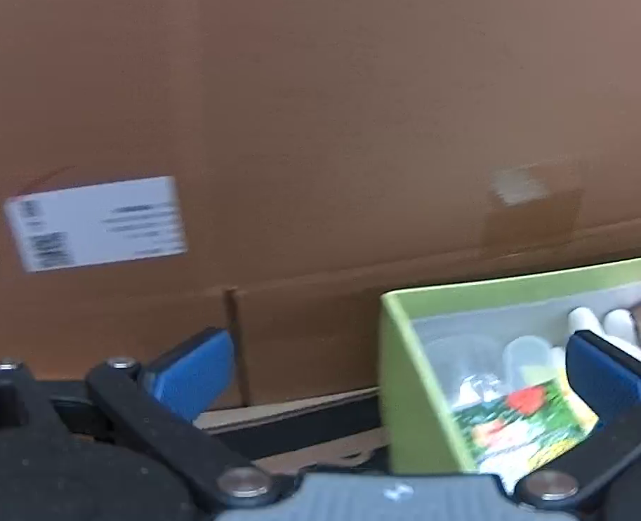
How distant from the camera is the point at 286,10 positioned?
0.19 metres

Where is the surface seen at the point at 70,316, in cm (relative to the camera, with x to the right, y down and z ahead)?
(-12.9, 3.1, 24.6)

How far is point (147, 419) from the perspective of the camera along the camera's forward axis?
81mm

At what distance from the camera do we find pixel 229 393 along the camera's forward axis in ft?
0.99

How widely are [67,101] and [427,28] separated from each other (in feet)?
0.51

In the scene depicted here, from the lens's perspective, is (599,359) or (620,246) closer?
(599,359)

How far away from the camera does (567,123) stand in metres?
0.25

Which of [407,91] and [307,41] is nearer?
[307,41]

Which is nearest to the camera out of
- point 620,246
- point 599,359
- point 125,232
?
point 599,359

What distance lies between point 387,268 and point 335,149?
0.08 m

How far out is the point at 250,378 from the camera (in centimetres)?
29.7

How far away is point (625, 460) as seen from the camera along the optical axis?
62 millimetres

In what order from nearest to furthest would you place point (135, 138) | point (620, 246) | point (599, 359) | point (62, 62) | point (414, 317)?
point (599, 359) < point (62, 62) < point (135, 138) < point (414, 317) < point (620, 246)

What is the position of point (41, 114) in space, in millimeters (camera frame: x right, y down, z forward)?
(-117, -56, 188)

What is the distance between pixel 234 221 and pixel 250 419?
13.1 centimetres

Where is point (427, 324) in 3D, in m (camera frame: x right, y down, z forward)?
(0.054, 0.033, 0.262)

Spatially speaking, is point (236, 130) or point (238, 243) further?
point (238, 243)

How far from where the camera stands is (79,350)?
25.9 cm

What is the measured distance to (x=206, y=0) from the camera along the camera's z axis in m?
0.18

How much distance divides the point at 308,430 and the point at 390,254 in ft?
0.38

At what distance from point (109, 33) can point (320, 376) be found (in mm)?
219

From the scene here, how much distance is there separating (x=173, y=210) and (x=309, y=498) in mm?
184

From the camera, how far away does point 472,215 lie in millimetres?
269
